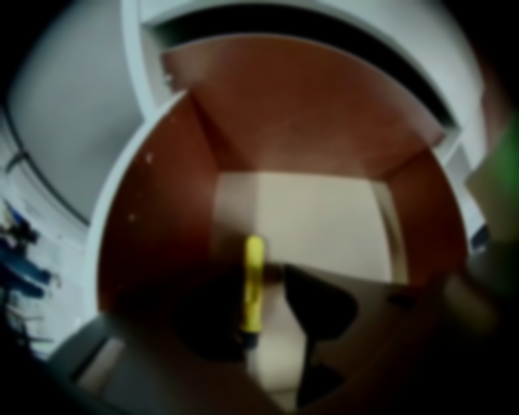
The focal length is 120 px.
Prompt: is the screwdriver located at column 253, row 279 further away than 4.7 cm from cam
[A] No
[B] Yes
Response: [B] Yes

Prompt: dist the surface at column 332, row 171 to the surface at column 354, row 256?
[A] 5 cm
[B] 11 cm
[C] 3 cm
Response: [B] 11 cm

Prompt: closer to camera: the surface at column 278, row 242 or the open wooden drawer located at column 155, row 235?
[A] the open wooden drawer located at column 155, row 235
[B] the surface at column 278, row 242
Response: [A] the open wooden drawer located at column 155, row 235

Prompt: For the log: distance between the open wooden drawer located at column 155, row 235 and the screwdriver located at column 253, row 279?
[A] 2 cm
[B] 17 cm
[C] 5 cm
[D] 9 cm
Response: [D] 9 cm

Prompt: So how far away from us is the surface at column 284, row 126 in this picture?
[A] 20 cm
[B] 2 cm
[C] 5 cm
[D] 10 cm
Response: [D] 10 cm

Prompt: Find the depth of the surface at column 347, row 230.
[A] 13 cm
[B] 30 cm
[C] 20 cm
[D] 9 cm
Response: [A] 13 cm

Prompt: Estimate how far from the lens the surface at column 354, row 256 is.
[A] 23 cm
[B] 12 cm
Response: [B] 12 cm

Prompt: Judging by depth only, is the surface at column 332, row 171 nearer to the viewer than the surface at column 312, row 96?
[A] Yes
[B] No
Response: [B] No

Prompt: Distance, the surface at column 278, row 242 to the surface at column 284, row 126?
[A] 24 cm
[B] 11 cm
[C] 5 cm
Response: [B] 11 cm

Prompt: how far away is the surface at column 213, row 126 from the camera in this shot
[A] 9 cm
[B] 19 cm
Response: [A] 9 cm

